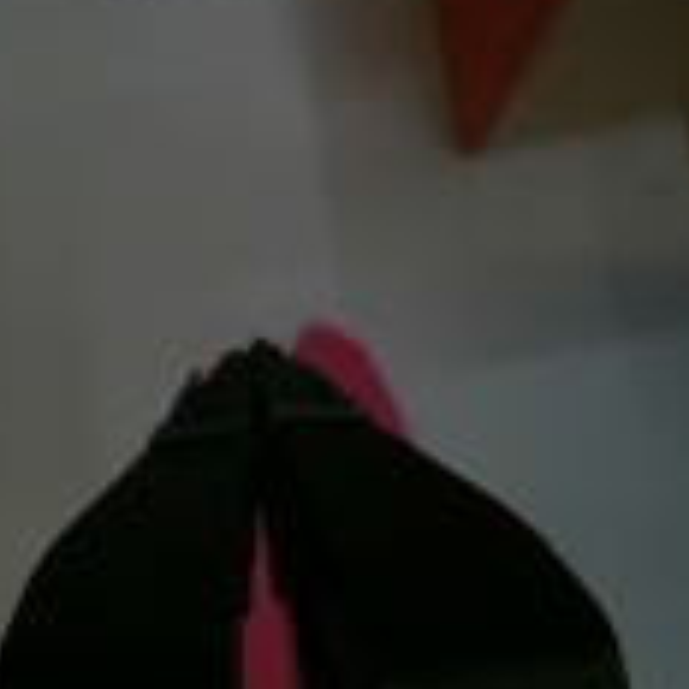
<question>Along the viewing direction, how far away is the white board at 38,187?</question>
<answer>28.0 centimetres</answer>
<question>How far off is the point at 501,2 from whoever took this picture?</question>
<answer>21.3 centimetres</answer>
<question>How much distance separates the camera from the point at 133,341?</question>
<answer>27.8 centimetres</answer>
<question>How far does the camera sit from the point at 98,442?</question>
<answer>27.4 centimetres</answer>
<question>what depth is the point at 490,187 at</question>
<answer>29.1 centimetres</answer>
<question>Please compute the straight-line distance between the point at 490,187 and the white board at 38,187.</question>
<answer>13.9 centimetres</answer>
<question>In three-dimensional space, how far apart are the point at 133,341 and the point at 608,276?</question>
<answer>14.3 centimetres</answer>
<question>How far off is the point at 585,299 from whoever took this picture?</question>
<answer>28.9 centimetres</answer>
